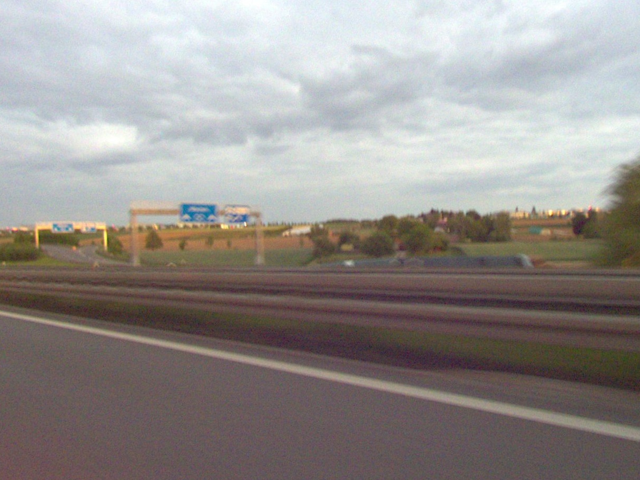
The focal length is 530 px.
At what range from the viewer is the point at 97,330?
1184 centimetres

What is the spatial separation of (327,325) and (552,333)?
16.1 ft

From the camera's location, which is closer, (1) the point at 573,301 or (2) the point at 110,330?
(1) the point at 573,301

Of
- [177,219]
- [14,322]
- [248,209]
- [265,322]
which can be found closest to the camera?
[265,322]

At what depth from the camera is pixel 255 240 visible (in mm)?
74331

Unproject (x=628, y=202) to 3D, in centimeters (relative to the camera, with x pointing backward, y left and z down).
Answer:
(-4650, -2819, -333)

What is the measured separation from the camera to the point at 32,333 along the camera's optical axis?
11667mm

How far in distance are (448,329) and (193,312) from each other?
7.21 meters

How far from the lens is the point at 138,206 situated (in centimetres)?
6405

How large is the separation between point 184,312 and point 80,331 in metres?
2.16

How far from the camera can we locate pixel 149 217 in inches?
2528

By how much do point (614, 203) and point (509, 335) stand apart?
5216cm

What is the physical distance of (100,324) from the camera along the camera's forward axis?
12.6m

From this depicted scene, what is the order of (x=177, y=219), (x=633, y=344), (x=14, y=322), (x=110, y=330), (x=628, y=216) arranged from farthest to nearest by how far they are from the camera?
1. (x=177, y=219)
2. (x=628, y=216)
3. (x=14, y=322)
4. (x=110, y=330)
5. (x=633, y=344)

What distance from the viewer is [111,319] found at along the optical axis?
1323cm

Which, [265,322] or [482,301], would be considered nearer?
[482,301]

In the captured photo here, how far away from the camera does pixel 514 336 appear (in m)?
5.93

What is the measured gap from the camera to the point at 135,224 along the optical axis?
2478 inches

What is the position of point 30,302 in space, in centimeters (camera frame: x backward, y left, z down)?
(-1904, 1013, 213)

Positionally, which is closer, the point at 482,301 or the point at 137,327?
the point at 482,301

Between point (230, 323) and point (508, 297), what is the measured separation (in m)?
5.50

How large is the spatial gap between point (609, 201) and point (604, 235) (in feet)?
20.2

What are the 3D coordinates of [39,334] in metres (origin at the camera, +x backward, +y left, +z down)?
(-11.38, 5.88, 1.94)
